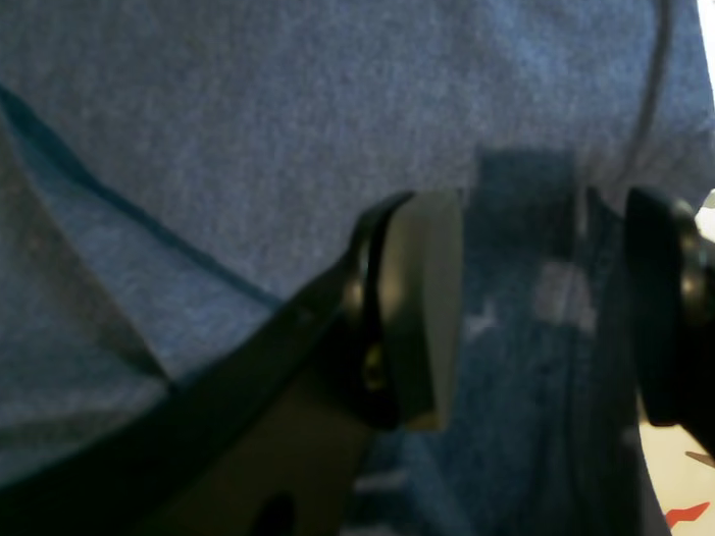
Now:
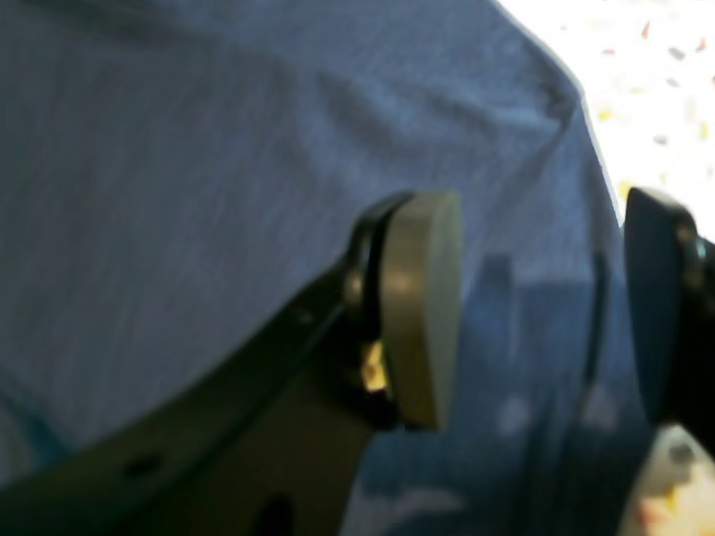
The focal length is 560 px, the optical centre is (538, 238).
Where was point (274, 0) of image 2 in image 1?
out of view
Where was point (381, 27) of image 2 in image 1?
out of view
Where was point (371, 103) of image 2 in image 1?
out of view
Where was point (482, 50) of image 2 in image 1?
out of view
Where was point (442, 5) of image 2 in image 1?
out of view
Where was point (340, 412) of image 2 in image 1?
on the gripper
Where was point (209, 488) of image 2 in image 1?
on the gripper
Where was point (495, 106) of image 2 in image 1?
out of view
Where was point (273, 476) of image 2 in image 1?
on the gripper
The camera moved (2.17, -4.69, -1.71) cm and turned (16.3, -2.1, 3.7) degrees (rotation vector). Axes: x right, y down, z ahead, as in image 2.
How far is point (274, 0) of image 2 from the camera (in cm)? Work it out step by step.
Same point in image 1: out of view, so can't triangulate
Depth ≈ 28.7 cm
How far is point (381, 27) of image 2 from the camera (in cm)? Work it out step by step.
Same point in image 1: out of view, so can't triangulate
Depth ≈ 29.4 cm
